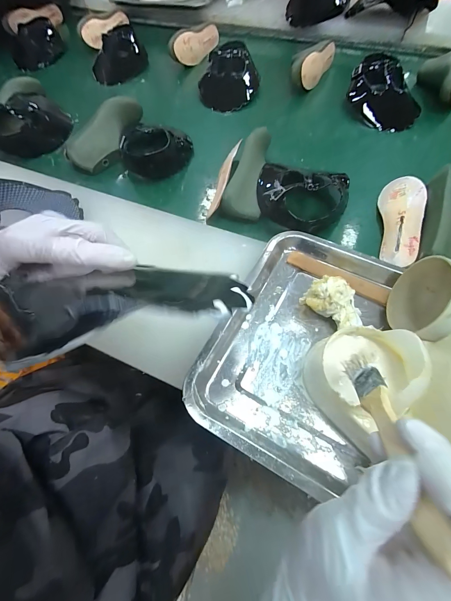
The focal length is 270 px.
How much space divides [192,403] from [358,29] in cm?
106.8

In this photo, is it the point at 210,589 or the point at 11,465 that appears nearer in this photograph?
the point at 11,465

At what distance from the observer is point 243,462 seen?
0.929m

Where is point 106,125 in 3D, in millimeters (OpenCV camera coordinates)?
(-274, -404, 614)

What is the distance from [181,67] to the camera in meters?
0.799

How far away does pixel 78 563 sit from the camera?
25.5cm

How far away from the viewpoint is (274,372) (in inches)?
12.22

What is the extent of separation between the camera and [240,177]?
0.480 meters

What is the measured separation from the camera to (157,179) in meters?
0.586

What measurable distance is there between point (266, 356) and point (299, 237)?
0.183 metres

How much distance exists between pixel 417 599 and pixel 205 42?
3.815ft

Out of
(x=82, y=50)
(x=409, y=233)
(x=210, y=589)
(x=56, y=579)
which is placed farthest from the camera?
(x=82, y=50)

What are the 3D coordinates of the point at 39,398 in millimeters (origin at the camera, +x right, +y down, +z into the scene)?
(-255, 135, 364)

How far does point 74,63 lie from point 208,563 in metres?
1.659

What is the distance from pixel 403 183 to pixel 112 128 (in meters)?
0.627

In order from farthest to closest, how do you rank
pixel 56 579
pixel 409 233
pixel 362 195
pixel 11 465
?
pixel 362 195 > pixel 409 233 > pixel 11 465 > pixel 56 579

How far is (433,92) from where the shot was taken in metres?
0.618

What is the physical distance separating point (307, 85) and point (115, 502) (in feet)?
2.998

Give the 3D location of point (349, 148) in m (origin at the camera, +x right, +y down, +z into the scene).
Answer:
(0.269, -0.331, 0.578)

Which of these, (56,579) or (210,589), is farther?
(210,589)

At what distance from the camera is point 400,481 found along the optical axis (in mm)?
120

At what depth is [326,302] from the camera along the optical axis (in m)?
0.322
